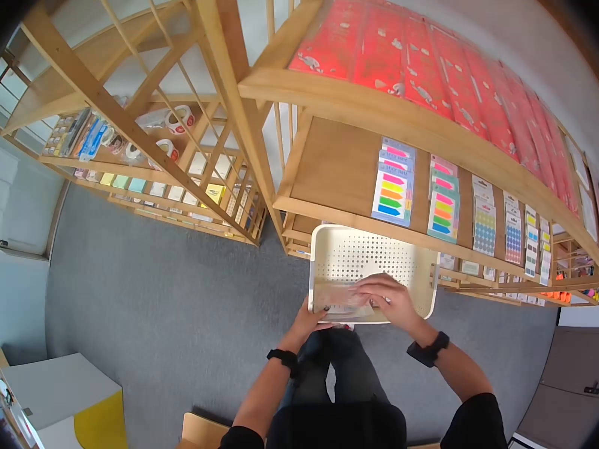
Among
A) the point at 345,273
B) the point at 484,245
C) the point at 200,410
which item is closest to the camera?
the point at 484,245

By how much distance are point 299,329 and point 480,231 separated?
1.536ft

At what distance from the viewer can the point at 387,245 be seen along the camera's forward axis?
24.96 inches

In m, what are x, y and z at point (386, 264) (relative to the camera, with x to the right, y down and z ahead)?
(0.256, 0.117, 0.636)

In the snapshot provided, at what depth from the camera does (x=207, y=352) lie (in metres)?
1.100

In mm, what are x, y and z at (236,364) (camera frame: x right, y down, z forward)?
(-362, 786, 1095)

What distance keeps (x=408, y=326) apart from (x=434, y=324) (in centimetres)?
122.1

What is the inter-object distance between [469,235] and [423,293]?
10.15 inches

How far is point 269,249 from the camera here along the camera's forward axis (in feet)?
4.238

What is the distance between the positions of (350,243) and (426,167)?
1.005 feet

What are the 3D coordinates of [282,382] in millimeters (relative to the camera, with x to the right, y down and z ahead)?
(-34, 311, 374)

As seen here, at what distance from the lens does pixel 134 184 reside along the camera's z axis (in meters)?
0.656

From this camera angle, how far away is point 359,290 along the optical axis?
403mm

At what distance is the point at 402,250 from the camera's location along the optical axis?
0.634 meters

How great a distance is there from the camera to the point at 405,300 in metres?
0.364

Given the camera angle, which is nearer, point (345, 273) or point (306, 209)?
point (306, 209)

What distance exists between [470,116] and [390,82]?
2.82 inches

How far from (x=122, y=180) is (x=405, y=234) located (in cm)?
91.0

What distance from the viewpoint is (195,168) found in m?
0.693

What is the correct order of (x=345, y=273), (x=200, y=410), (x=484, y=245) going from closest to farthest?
(x=484, y=245), (x=345, y=273), (x=200, y=410)

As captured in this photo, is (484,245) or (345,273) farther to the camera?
(345,273)

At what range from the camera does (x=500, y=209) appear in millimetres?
398
